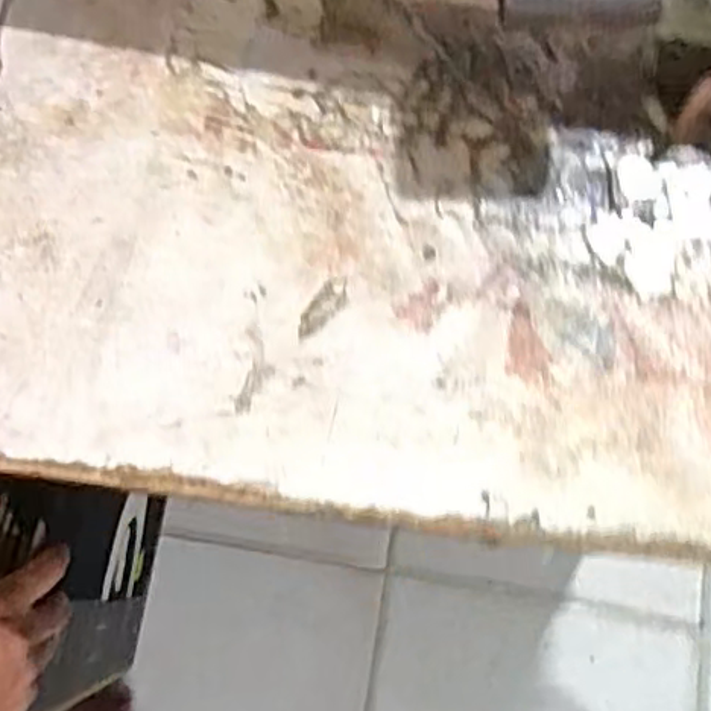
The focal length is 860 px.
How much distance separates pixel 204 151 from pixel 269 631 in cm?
81.4

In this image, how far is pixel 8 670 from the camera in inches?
19.20

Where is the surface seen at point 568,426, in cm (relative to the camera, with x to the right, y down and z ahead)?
(9.9, 3.3, 39.7)

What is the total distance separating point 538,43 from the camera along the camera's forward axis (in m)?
0.456

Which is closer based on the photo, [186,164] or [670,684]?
[186,164]

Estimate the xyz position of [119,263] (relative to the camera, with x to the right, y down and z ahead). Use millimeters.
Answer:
(-116, -45, 418)

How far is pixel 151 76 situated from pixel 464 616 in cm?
84.2

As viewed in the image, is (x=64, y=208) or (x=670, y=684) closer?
(x=64, y=208)

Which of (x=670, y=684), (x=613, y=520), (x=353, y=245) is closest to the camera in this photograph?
(x=613, y=520)

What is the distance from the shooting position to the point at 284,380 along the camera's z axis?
1.323 ft

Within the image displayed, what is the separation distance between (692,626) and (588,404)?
807mm

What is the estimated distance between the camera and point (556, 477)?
38.9 centimetres

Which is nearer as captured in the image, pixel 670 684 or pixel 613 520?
pixel 613 520

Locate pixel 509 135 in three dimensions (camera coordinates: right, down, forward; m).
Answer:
(0.079, -0.113, 0.441)

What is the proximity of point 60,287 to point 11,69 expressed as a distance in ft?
0.422

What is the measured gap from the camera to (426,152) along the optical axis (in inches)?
17.34

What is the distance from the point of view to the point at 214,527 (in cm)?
112.4

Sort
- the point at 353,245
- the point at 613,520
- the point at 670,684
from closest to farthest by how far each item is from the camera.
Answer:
the point at 613,520, the point at 353,245, the point at 670,684

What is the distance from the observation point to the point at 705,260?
42.5cm

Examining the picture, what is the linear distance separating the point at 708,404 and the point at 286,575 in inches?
31.73

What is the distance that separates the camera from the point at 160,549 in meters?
1.117

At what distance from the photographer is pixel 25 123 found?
1.451 feet

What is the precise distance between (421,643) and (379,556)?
0.394ft
